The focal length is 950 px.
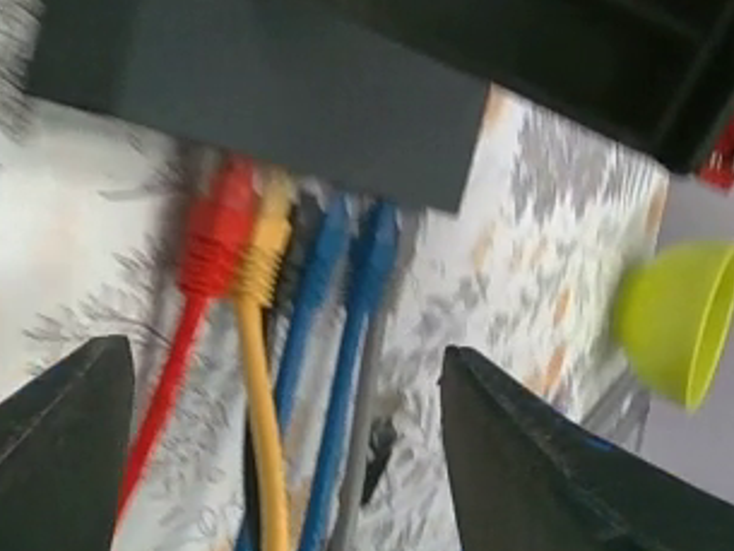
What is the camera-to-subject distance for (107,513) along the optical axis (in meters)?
0.127

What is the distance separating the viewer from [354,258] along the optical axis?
271 mm

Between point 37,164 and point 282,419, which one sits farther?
point 282,419

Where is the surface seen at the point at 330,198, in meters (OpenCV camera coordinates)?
(-0.010, -0.020, 0.242)

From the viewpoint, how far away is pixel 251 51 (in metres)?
0.185

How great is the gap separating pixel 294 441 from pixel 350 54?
13.2 cm

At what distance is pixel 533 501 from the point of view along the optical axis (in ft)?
0.303

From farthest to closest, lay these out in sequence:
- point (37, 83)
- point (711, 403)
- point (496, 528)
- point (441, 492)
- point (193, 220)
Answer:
point (711, 403)
point (441, 492)
point (193, 220)
point (37, 83)
point (496, 528)

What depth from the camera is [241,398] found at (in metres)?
0.264

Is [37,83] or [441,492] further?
[441,492]

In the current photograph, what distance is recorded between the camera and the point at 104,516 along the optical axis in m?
0.125

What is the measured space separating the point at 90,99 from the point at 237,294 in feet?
0.235

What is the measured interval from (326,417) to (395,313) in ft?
0.213

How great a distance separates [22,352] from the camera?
0.187 m

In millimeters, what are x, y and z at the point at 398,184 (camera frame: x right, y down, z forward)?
(8, -25, 256)

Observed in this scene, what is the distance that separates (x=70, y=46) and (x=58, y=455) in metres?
0.090

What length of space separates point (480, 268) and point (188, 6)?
0.248 metres

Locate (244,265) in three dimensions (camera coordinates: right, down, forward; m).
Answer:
(-0.029, -0.002, 0.219)

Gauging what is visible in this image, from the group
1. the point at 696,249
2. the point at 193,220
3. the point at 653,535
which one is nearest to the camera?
the point at 653,535

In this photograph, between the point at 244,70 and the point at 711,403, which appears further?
the point at 711,403

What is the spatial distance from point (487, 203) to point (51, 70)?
0.243 metres

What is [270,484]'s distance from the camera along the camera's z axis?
216 millimetres

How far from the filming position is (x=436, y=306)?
367 mm
